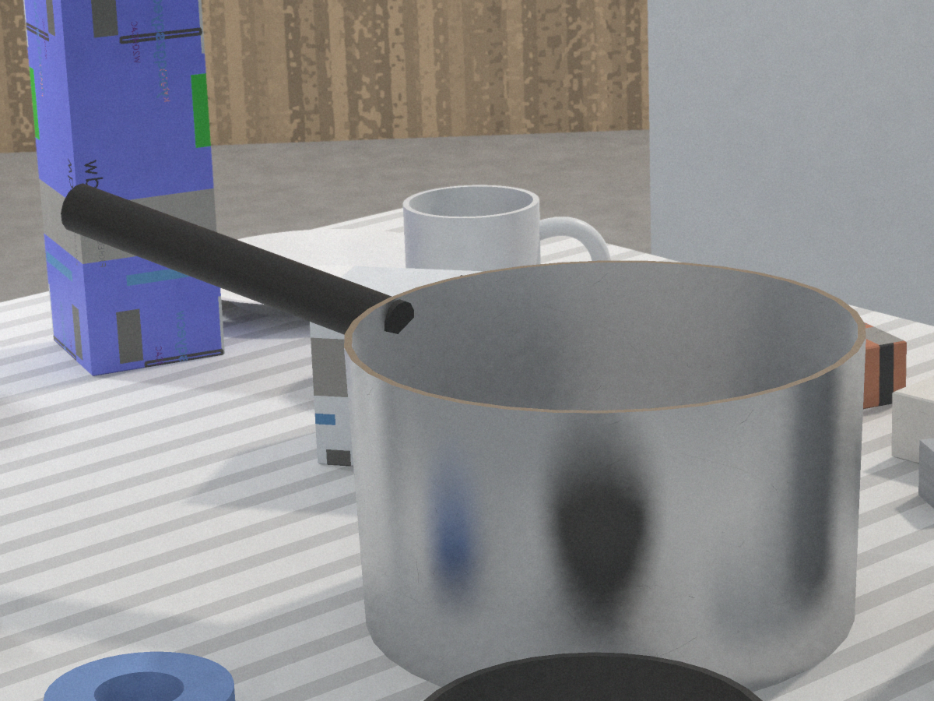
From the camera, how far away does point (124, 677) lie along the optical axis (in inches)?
35.76

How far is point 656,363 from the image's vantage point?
1.07 metres

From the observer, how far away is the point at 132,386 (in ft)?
4.24

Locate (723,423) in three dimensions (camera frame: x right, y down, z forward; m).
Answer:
(0.090, 0.025, 0.880)

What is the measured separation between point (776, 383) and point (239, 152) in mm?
3641

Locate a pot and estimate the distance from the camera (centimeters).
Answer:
[578, 493], 88.2 centimeters

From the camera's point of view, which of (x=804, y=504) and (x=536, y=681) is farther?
(x=804, y=504)

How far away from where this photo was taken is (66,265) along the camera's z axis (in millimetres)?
1324

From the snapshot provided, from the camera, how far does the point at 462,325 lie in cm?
104.8

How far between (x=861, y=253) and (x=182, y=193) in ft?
1.76

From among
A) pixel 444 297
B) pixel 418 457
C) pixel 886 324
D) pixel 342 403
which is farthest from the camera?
pixel 886 324

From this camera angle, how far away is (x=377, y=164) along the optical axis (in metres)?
4.48

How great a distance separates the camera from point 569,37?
4.62 m

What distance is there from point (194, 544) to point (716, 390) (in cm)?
23.3

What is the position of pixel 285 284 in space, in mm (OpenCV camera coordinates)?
(-75, -27, 1034)

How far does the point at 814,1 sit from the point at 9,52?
318.9cm

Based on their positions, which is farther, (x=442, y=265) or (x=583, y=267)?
(x=442, y=265)

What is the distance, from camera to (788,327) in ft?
3.36
